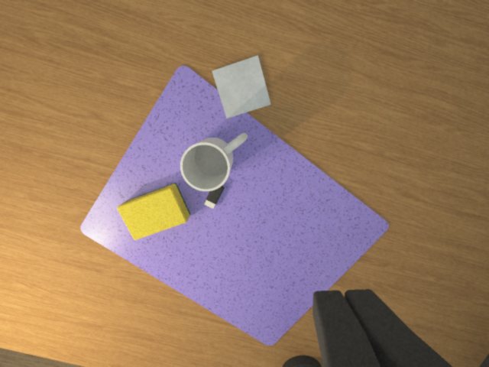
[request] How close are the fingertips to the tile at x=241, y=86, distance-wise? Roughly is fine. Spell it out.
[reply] Thirty-six centimetres.
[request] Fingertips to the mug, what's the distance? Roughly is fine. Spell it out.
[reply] Thirty-five centimetres.
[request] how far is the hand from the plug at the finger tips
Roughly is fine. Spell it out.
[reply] Thirty-five centimetres.
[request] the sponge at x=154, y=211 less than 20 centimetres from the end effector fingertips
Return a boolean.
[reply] False
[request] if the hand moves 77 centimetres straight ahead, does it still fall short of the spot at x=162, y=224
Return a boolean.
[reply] False
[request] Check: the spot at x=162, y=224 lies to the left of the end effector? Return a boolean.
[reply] True
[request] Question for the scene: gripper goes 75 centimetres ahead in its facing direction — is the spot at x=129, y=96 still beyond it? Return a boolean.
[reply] False
